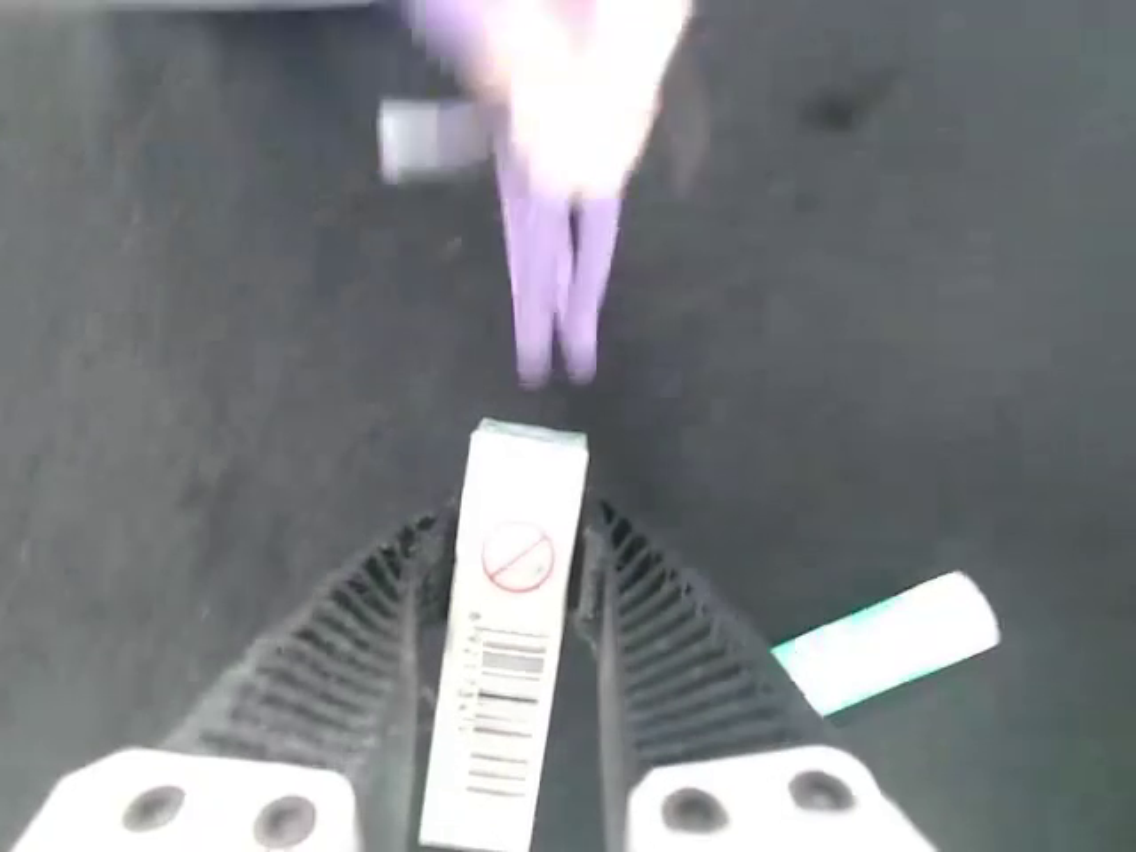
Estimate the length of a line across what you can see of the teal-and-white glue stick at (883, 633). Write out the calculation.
Actual size: about 2.1 cm
Edge pixels: (872, 606), (905, 682)
Size in pixels = sqrt((905 - 872)^2 + (682 - 606)^2) = 83 px
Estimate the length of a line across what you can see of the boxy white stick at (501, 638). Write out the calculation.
Actual size: about 1.9 cm
Edge pixels: (445, 630), (560, 647)
Size in pixels = sqrt((560 - 445)^2 + (647 - 630)^2) = 116 px
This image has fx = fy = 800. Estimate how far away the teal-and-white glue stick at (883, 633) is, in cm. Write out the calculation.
Distance from the camera = focal length * actual size / size in pixels = 800 * 2.1 / 83 = 20.2 cm
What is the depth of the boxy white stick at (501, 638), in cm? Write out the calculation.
Distance from the camera = focal length * actual size / size in pixels = 800 * 1.9 / 116 = 13.1 cm
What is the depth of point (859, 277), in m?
0.206
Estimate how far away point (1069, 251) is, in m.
0.203
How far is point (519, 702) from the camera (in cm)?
13.0
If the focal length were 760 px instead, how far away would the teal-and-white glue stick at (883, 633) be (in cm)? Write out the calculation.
Distance from the camera = focal length * actual size / size in pixels = 760 * 2.1 / 83 = 19.2 cm
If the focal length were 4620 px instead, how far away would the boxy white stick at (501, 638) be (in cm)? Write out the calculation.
Distance from the camera = focal length * actual size / size in pixels = 4620 * 1.9 / 116 = 75.7 cm
